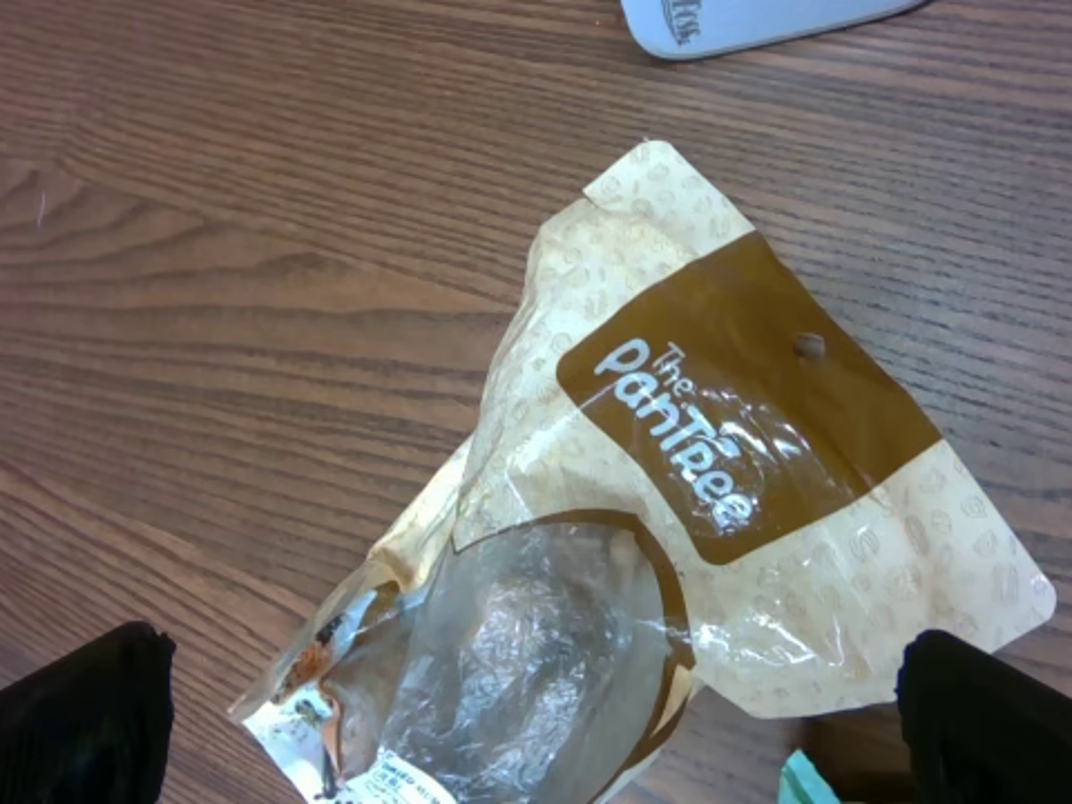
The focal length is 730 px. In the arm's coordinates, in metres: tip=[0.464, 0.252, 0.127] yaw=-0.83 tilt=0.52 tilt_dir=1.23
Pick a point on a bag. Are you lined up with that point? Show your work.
Bag: pixel (695, 450)
Spot straight below the gripper: (647, 551)
Offset right in the picture: about 0.011 m
Offset up in the picture: about 0.025 m
Picture right, in the arm's axes = (cos(yaw), sin(yaw)) = (cos(-0.83), sin(-0.83)) = (0.675, -0.738)
Picture up, in the arm's axes = (-sin(yaw), cos(yaw)) = (0.738, 0.675)
Move = offset right * picture right + offset up * picture up = 0.011 * (0.675, -0.738) + 0.025 * (0.738, 0.675) = (0.026, 0.009) m
Target = tip + move = (0.464, 0.252) + (0.026, 0.009) = (0.490, 0.261) m
Distance to move = sqrt(0.026^2 + 0.009^2) = 0.028 m
Lined up (within 0.02 m)? 0.028 >= 0.02, so no
